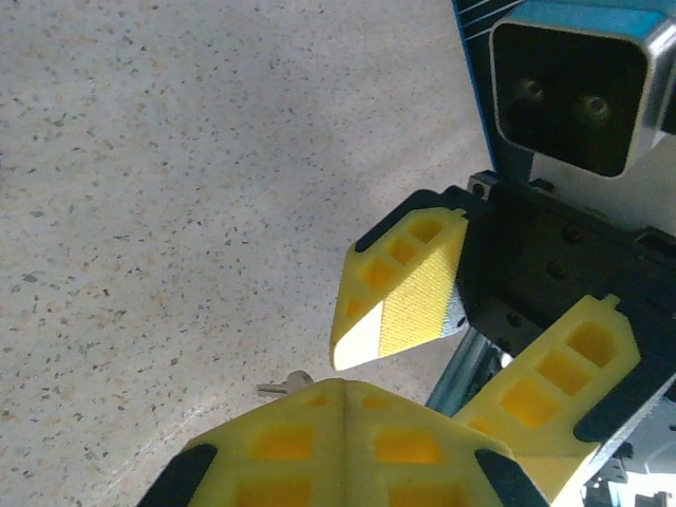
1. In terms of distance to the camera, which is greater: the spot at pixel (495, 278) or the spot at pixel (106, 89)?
spot at pixel (106, 89)
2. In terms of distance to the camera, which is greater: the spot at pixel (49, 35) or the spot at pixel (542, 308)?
spot at pixel (49, 35)
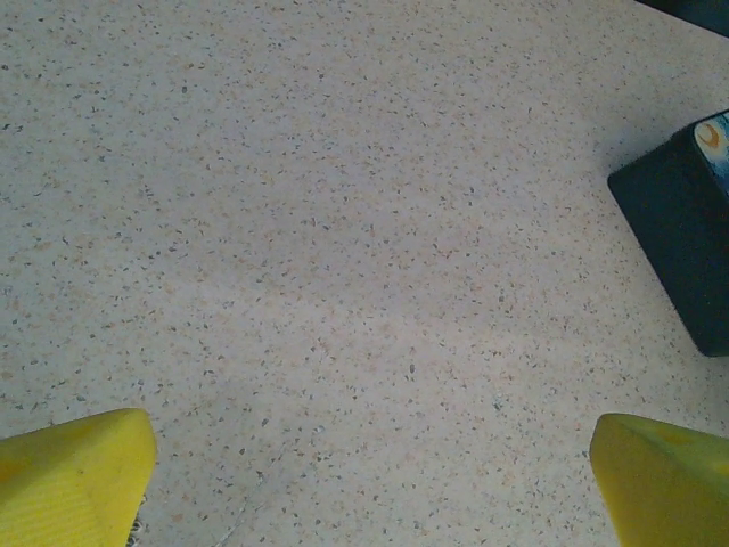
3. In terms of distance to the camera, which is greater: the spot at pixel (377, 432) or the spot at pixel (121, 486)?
spot at pixel (377, 432)
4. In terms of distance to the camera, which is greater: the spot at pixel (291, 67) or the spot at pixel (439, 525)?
spot at pixel (291, 67)
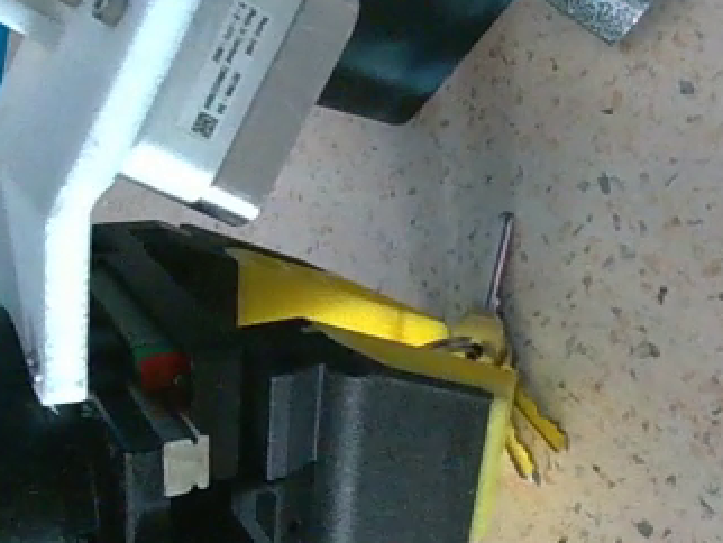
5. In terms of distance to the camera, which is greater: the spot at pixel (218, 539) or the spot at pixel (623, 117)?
spot at pixel (623, 117)
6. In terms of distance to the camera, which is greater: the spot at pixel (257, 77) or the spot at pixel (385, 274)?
spot at pixel (385, 274)
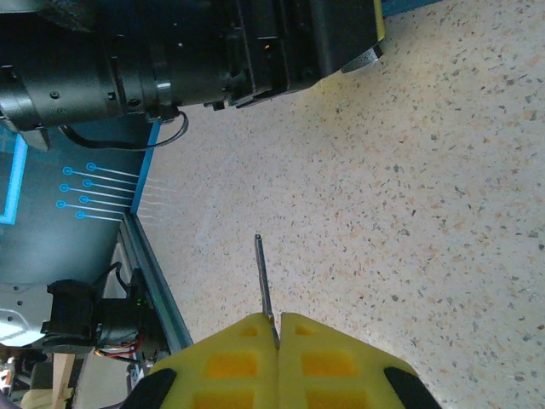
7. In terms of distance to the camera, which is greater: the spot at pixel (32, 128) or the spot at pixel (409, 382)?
spot at pixel (32, 128)
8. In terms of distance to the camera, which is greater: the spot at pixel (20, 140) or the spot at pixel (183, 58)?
spot at pixel (20, 140)
